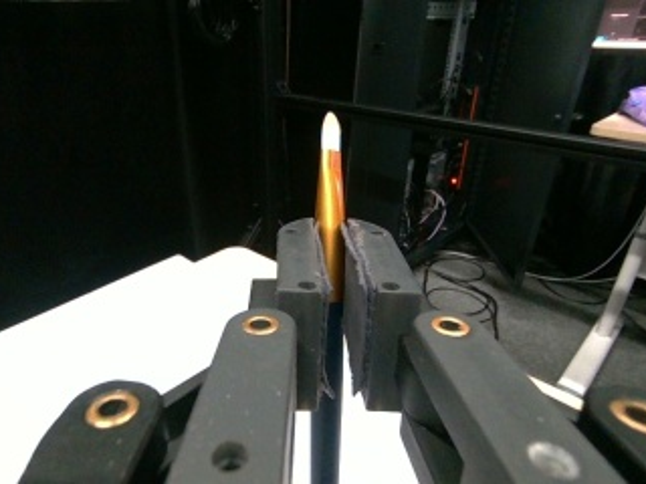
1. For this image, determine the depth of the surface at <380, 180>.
1.5m
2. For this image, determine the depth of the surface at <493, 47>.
1.7m
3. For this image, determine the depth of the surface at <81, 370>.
0.4m
